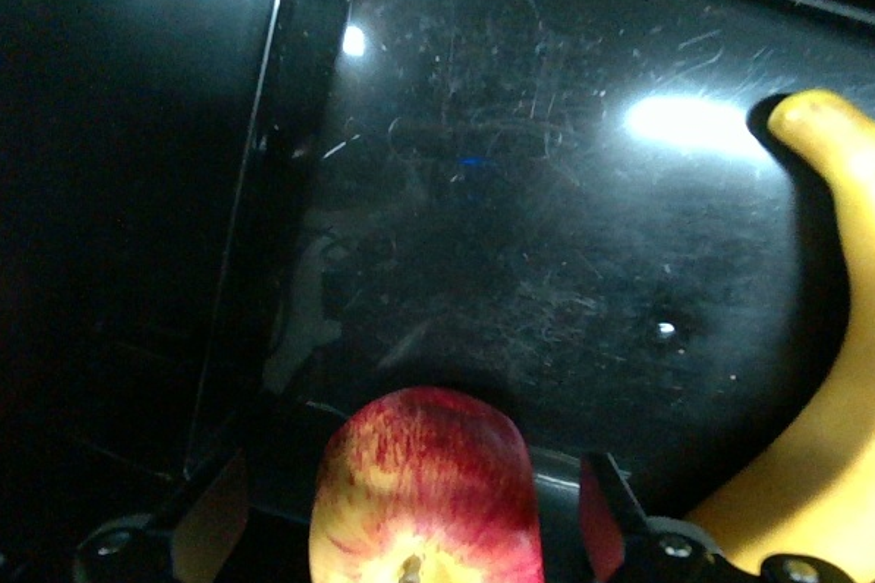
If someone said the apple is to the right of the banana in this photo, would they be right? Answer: no
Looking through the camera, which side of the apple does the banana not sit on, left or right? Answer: left
